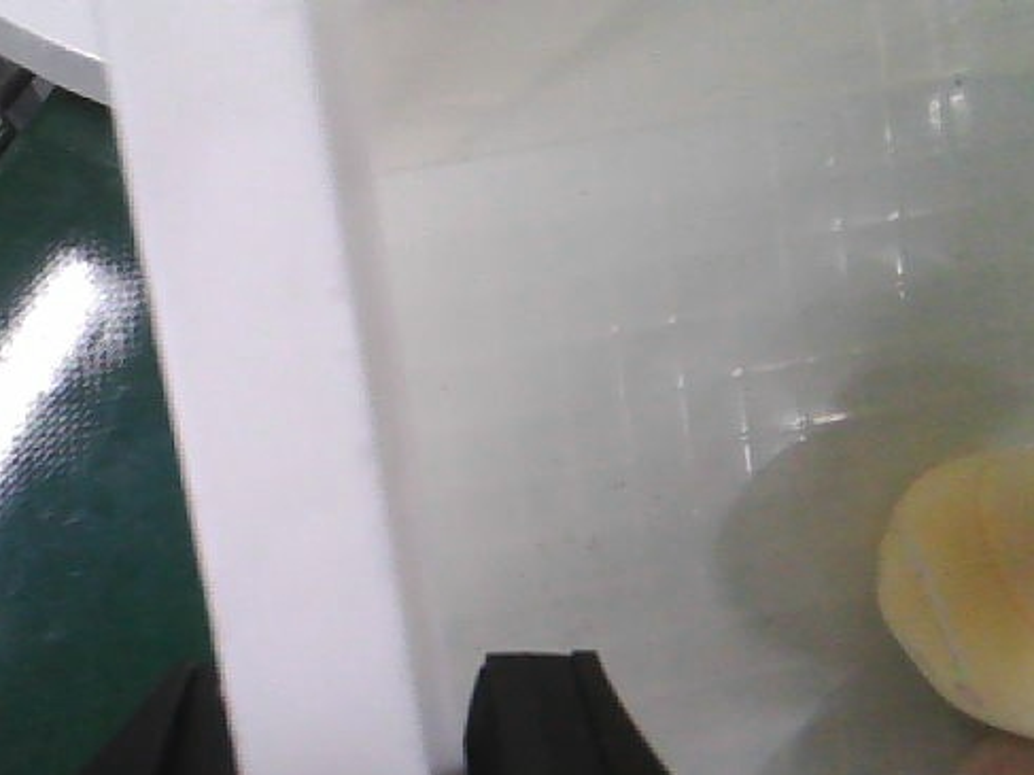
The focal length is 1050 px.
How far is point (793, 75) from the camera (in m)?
0.305
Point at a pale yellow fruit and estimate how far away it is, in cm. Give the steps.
Pixel: (984, 542)
Endpoints: (980, 455), (980, 718)
Span in pixels = 718 − 455 = 263 px
True span ≈ 7.0 cm
Distance from the camera = focal length × true span ÷ span in pixels = 1050 × 7.0 ÷ 263 = 27.9 cm
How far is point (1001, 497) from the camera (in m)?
0.265
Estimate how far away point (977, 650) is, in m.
0.252
